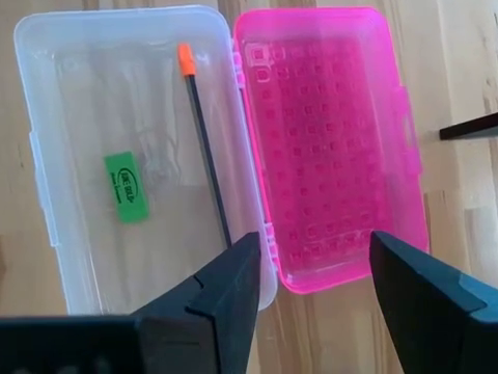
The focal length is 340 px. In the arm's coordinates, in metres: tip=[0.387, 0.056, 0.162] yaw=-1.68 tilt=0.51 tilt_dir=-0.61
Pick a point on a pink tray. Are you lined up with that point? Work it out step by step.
Pink tray: at (331, 125)
Going straight down, the gripper lands at: (246, 228)
Offset right in the picture ≈ 0.075 m
Offset up in the picture ≈ 0.090 m
Picture right, in the arm's axes = (cos(yaw), sin(yaw)) = (cos(-1.68), sin(-1.68)) = (-0.109, -0.994)
Picture up, in the arm's axes = (-sin(yaw), cos(yaw)) = (0.994, -0.109)
Move = offset right × picture right + offset up × picture up = 0.075 × (-0.109, -0.994) + 0.090 × (0.994, -0.109) = (0.081, -0.084) m
Target = tip + move = (0.387, 0.056) + (0.081, -0.084) = (0.468, -0.028) m
Length of the move = √(0.081² + (-0.084)²) = 0.117 m
Lined up (within 0.02 m)? 0.117 ≥ 0.02, so no
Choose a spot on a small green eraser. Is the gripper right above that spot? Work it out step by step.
Small green eraser: at (127, 182)
Going straight down, the gripper lands at: (246, 228)
Offset right in the picture ≈ -0.088 m
Offset up in the picture ≈ 0.035 m
Picture right, in the arm's axes = (cos(yaw), sin(yaw)) = (cos(-1.68), sin(-1.68)) = (-0.109, -0.994)
Picture up, in the arm's axes = (-sin(yaw), cos(yaw)) = (0.994, -0.109)
Move = offset right × picture right + offset up × picture up = -0.088 × (-0.109, -0.994) + 0.035 × (0.994, -0.109) = (0.044, 0.084) m
Target = tip + move = (0.387, 0.056) + (0.044, 0.084) = (0.431, 0.140) m
Length of the move = √(0.044² + 0.084²) = 0.095 m
Lined up (within 0.02 m)? 0.095 ≥ 0.02, so no
